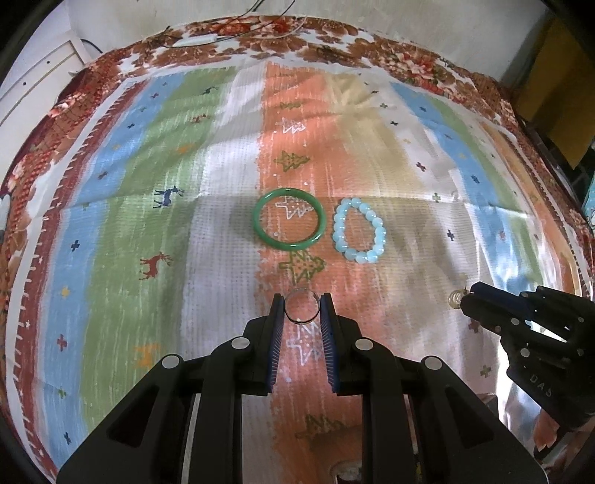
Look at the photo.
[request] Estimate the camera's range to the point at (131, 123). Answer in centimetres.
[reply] 27.3 centimetres
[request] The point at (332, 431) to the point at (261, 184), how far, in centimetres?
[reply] 25.2 centimetres
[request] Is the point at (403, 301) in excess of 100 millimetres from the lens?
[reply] yes
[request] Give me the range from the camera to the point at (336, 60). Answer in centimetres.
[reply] 46.5 centimetres
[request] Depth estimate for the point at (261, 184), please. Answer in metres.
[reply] 0.243 metres
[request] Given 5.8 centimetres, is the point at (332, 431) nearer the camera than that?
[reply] no
